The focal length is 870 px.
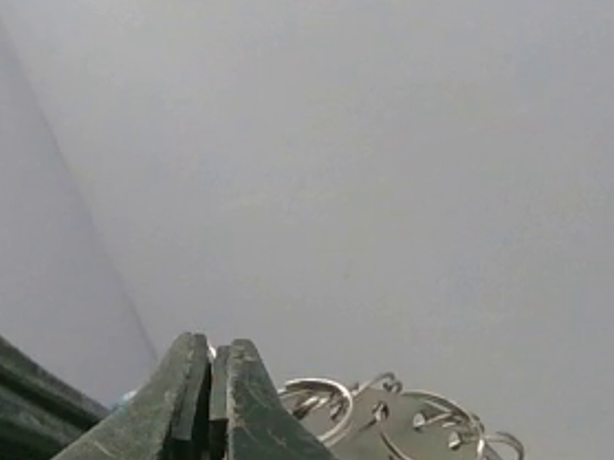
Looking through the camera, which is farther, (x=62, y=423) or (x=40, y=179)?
(x=40, y=179)

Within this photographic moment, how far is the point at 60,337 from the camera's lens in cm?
94.5

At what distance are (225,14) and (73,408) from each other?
0.66 meters

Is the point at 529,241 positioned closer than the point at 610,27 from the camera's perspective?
No

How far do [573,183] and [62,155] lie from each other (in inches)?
23.10

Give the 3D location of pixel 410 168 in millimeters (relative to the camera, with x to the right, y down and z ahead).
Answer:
(86, -52, 741)

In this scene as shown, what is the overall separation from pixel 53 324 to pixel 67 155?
7.84 inches

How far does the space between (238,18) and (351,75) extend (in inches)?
4.88

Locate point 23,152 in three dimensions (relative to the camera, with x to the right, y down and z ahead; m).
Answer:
(-0.317, -0.086, 0.948)

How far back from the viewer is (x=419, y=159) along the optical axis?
0.73m

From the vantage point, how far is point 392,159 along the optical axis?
0.75 m

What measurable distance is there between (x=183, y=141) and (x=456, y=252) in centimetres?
30.8

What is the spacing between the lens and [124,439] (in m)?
0.09

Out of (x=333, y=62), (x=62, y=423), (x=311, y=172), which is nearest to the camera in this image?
(x=62, y=423)

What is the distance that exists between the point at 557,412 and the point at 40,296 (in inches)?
21.51

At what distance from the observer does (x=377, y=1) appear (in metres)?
0.70

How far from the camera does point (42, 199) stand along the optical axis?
3.146ft

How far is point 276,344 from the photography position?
35.85 inches

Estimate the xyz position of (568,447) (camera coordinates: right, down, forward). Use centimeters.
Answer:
(22.2, 18.6, 74.7)

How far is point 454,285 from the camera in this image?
29.80 inches

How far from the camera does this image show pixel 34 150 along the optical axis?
96.1 centimetres

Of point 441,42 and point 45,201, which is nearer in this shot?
point 441,42

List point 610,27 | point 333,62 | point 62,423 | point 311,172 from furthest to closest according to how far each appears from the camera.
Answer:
point 311,172 > point 333,62 > point 610,27 > point 62,423
